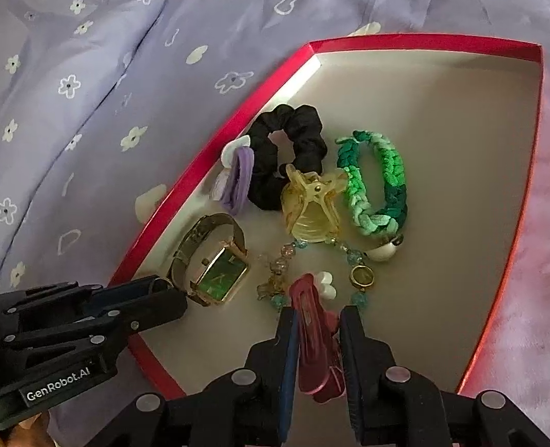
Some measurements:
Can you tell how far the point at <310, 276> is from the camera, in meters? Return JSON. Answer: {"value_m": 0.139}
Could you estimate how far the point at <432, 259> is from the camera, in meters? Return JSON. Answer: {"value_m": 0.126}
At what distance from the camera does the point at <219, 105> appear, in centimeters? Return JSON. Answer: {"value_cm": 29.3}
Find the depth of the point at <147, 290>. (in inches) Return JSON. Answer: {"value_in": 7.2}
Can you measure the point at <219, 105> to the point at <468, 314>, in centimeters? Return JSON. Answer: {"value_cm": 27.6}
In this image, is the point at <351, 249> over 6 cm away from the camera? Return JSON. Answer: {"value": true}
